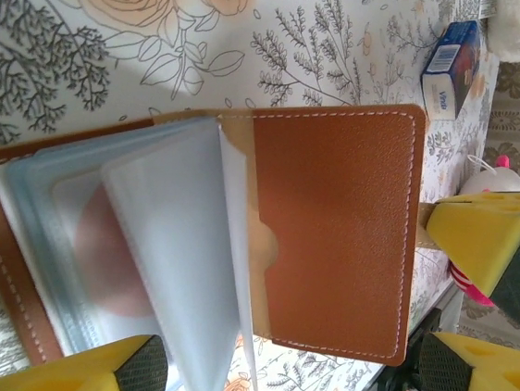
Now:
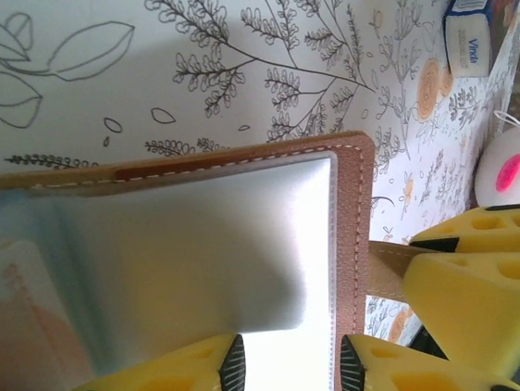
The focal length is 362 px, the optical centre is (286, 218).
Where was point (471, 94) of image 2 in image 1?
[446, 137]
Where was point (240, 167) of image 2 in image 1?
moved
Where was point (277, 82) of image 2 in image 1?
[309, 98]
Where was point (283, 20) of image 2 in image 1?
[315, 62]
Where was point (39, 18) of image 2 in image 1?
[210, 45]
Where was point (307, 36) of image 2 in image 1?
[328, 73]
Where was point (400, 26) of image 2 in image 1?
[388, 76]
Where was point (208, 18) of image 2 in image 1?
[277, 55]
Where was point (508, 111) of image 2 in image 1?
[481, 159]
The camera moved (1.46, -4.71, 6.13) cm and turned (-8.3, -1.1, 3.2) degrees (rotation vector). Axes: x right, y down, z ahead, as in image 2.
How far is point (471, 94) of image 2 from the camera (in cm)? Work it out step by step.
In image 1: (446, 137)
Lens distortion: small
Corrected for the turn = (446, 137) rotated by (8.3, 1.1, -3.2) degrees = (456, 69)
Disparity in y = 69 − 94 = -25 px
Pixels from centre = 69 − 218 = -149 px
Depth = (focal length × move down − pixels from centre × move ahead) ÷ disparity = (362 × (-4.71) − (-149) × 6.13) ÷ (-25) = (-1705.02 − (-913.37)) ÷ (-25) = -791.65 ÷ (-25) = 31.7 cm
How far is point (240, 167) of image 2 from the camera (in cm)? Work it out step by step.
In image 1: it moved, so can't triangulate
Depth ≈ 7.5 cm
